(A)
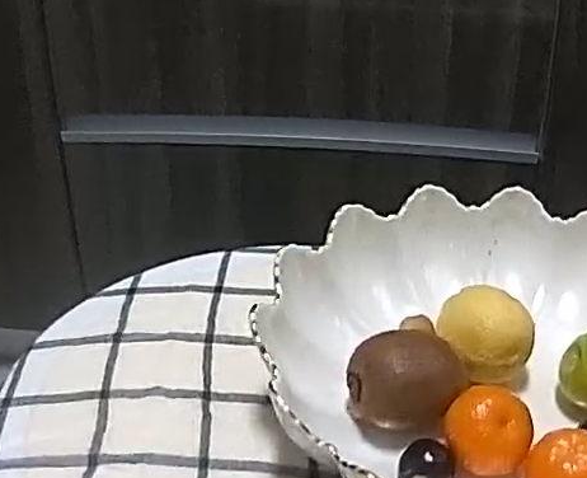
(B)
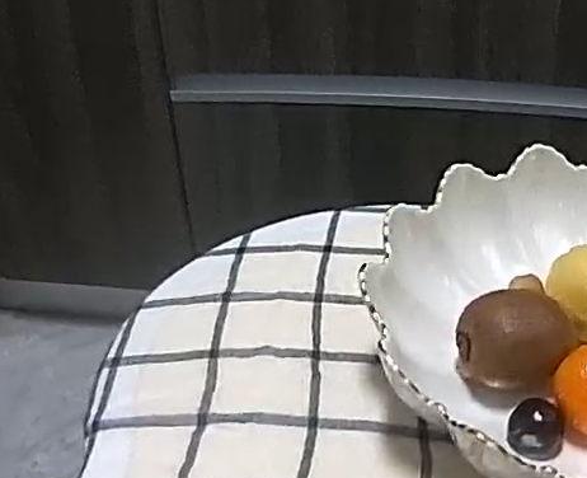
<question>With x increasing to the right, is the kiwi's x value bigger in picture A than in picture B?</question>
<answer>no</answer>
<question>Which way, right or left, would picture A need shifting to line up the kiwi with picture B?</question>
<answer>right</answer>
